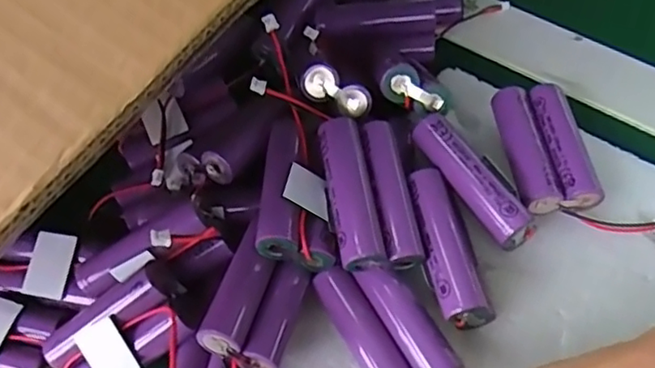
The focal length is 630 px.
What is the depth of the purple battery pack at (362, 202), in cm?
26.8
